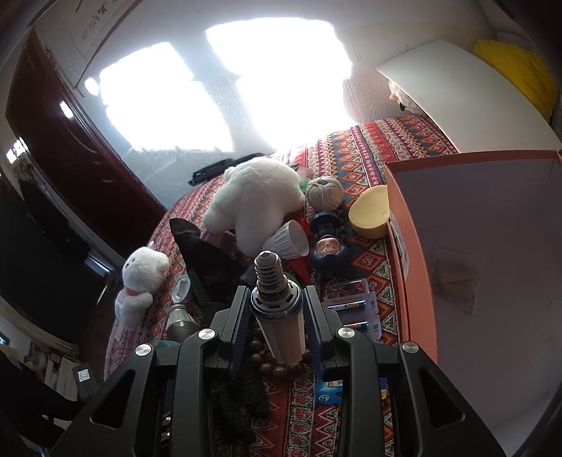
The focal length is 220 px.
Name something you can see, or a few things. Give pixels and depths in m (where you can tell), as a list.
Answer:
- bulb (275, 309): 0.114 m
- orange box (492, 263)

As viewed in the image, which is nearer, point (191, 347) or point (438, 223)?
point (191, 347)

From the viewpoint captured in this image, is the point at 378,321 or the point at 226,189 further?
the point at 226,189

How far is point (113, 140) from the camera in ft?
2.433

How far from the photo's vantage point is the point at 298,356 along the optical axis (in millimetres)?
146

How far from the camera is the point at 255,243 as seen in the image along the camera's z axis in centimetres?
36.7

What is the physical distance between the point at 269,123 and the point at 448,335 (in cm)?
77.2

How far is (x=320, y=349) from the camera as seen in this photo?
0.074m

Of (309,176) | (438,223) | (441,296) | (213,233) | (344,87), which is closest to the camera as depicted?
(441,296)

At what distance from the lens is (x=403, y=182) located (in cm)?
21.7

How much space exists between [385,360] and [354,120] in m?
0.773

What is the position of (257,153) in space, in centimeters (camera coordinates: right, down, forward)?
(-7.0, -33.0, 78.6)

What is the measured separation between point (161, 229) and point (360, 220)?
0.705 m

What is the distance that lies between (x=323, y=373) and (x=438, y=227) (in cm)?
29.9

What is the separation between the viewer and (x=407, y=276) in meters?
0.204

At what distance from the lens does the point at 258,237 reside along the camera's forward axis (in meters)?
0.367

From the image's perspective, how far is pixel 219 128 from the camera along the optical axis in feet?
2.364

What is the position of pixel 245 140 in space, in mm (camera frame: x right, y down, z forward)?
(-117, -372, 753)
